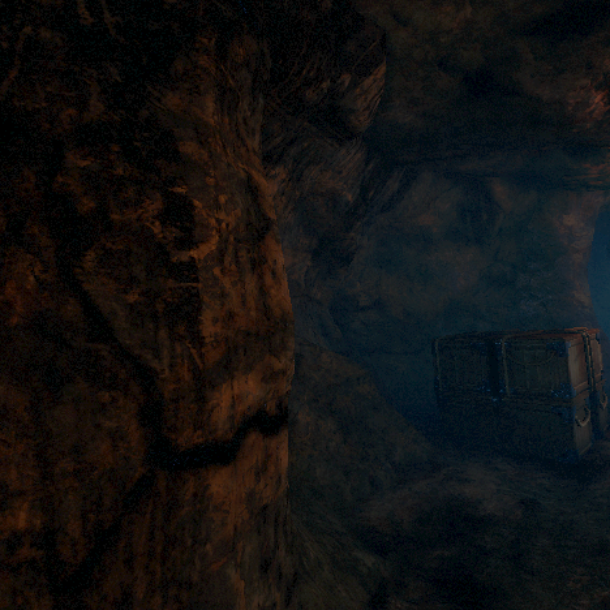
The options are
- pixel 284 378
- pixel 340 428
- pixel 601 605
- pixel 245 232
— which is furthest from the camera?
pixel 340 428

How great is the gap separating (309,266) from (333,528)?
4.69 m

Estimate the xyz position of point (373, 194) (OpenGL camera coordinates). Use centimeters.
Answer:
(130, 209, -780)

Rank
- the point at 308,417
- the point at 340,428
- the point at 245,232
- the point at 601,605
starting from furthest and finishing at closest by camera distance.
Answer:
the point at 340,428, the point at 308,417, the point at 601,605, the point at 245,232

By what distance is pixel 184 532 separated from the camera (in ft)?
5.89

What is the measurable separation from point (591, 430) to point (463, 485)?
8.66 feet

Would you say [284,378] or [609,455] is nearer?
[284,378]

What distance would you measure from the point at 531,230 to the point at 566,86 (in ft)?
21.1

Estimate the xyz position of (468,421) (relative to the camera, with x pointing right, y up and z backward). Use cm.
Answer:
(268, -190, -695)

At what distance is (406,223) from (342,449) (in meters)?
5.85

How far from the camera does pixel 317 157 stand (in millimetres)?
5552

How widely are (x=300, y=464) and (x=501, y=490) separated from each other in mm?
2439

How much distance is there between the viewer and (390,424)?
644 centimetres

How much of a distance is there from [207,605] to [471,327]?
429 inches

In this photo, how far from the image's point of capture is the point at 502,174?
364 inches

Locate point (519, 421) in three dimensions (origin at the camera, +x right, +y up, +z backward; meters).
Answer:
(3.22, -1.74, -6.38)

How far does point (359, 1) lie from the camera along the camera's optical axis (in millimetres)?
3745

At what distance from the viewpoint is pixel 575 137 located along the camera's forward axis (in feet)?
19.3

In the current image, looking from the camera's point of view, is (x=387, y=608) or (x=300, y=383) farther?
(x=300, y=383)

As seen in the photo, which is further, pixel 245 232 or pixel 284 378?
pixel 284 378

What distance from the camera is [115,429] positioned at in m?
1.65

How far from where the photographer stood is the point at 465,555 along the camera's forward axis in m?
3.92

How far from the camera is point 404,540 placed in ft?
14.1
